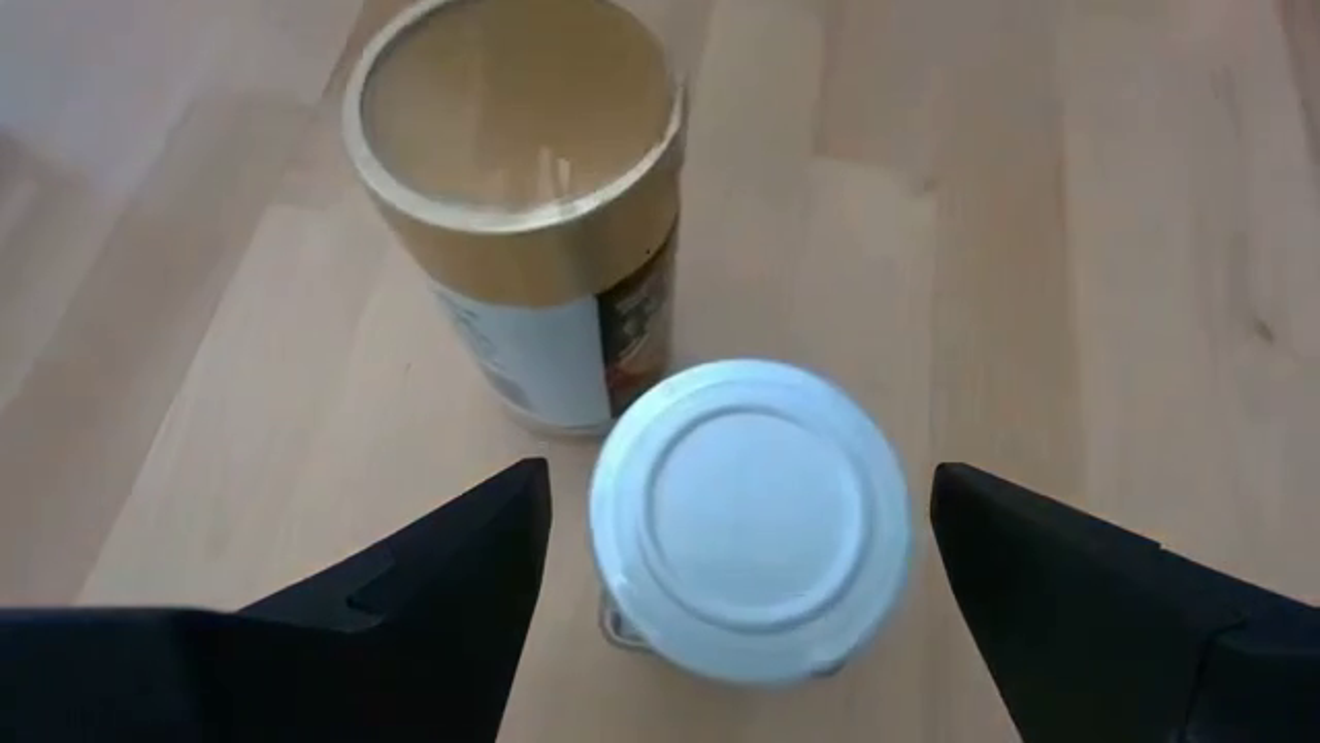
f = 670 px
If you crop this photo a little at a time from the bottom edge, which of the tan-capped cylindrical jar at pixel [518, 188] or the white-capped round jar at pixel [747, 519] gets cut off first? The white-capped round jar.
If a crop box centered on the tan-capped cylindrical jar at pixel [518, 188] were slid until it was centered on the white-capped round jar at pixel [747, 519], would it slide right or left? Right.
Which arrow key, left or right, moves a cursor on this image from the white-capped round jar at pixel [747, 519] toward the tan-capped cylindrical jar at pixel [518, 188]? Left.
